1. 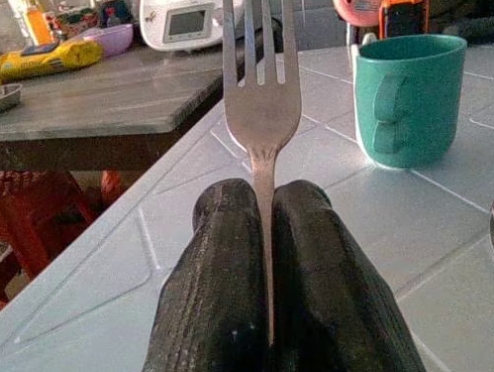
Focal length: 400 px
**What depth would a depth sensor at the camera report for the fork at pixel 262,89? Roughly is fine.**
12 cm

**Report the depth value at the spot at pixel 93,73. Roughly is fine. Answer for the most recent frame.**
89 cm

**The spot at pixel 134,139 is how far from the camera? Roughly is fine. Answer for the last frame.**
57 cm

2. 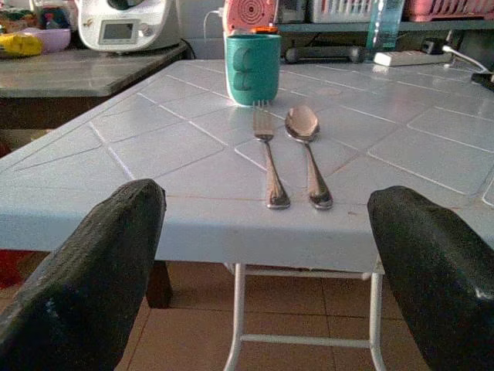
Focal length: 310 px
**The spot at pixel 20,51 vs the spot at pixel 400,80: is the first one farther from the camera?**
yes

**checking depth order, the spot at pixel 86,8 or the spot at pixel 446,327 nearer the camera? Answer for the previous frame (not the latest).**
the spot at pixel 446,327

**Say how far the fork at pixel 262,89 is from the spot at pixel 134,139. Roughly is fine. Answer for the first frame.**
48 cm

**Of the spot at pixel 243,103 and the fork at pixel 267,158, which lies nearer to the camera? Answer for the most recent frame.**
the fork at pixel 267,158

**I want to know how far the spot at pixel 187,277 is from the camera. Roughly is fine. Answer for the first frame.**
7 cm

